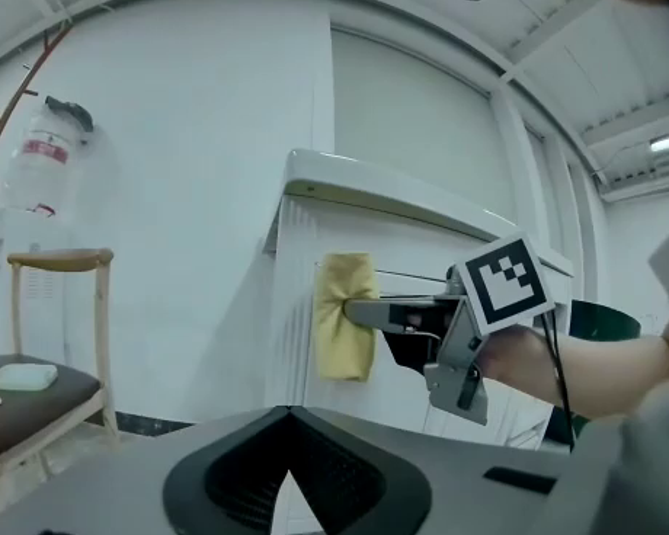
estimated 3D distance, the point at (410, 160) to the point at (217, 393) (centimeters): 148
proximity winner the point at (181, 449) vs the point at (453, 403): point at (181, 449)
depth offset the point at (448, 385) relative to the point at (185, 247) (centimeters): -48
